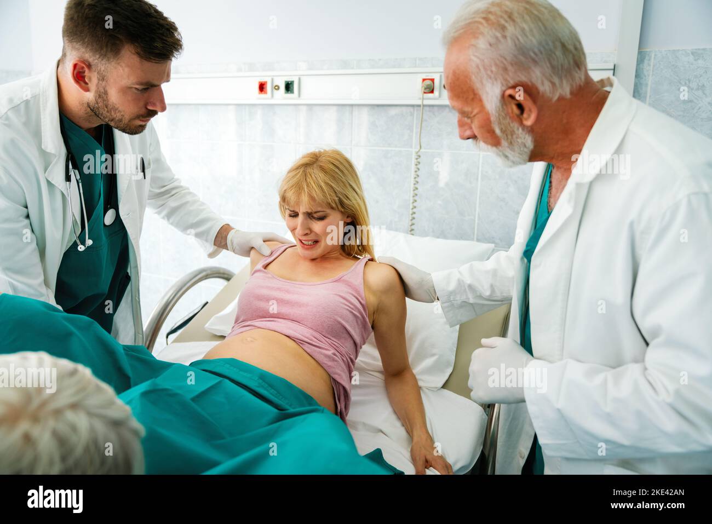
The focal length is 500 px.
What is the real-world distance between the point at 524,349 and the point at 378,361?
0.66m

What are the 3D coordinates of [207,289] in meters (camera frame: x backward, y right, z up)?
(-3.08, -0.91, -0.17)

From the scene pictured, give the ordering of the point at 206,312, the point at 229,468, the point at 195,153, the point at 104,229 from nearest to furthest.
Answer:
the point at 229,468, the point at 104,229, the point at 206,312, the point at 195,153

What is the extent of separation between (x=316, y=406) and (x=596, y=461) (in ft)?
2.24

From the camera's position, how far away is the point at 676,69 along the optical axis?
1803 millimetres

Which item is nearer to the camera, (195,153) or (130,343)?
(130,343)

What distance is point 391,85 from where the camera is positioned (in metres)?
2.23

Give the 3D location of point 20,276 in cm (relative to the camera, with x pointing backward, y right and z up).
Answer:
(-139, -93, -4)

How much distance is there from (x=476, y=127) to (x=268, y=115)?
5.60 ft

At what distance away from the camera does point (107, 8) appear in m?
1.39

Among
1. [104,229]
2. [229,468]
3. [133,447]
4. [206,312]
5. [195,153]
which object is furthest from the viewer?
[195,153]

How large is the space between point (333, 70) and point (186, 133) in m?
1.03

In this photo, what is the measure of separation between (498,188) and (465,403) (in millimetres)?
970

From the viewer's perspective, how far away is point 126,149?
1771 millimetres

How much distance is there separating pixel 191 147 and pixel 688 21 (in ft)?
7.85

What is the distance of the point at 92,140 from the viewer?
1665 millimetres

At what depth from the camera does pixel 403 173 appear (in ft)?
7.73

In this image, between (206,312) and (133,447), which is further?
(206,312)

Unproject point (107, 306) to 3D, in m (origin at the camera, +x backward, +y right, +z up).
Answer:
(-1.87, -0.93, -0.17)

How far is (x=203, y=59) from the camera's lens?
8.86 ft

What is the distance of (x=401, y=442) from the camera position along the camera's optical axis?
58.4 inches

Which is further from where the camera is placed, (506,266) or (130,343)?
(130,343)

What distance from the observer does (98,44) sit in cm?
142
